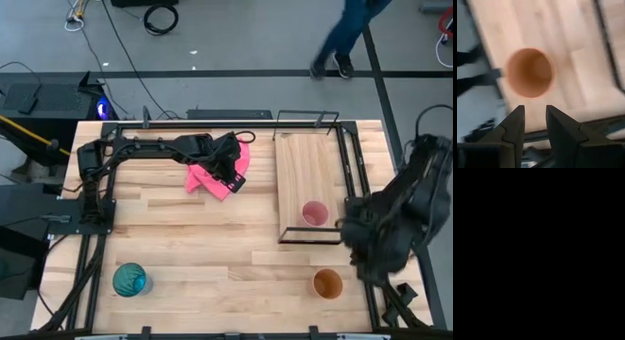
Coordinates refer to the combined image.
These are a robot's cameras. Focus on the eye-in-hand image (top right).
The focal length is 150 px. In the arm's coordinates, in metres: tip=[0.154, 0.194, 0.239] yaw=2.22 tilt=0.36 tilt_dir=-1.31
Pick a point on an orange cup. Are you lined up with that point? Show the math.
Orange cup: at (529, 73)
Going straight down, the gripper lands at: (564, 70)
Offset right in the picture ≈ -0.074 m
Offset up in the picture ≈ -0.007 m
Picture right, in the arm's axes = (cos(yaw), sin(yaw)) = (cos(2.22), sin(2.22)) = (-0.605, 0.797)
Picture up, in the arm's axes = (-sin(yaw), cos(yaw)) = (-0.797, -0.605)
Move = offset right * picture right + offset up * picture up = -0.074 * (-0.605, 0.797) + (-0.007) * (-0.797, -0.605) = (0.050, -0.055) m
New position = tip + move = (0.154, 0.194) + (0.050, -0.055) = (0.204, 0.139) m
Distance to move = sqrt(0.050^2 + (-0.055)^2) = 0.074 m
Lined up (within 0.02 m)? 0.074 >= 0.02, so no
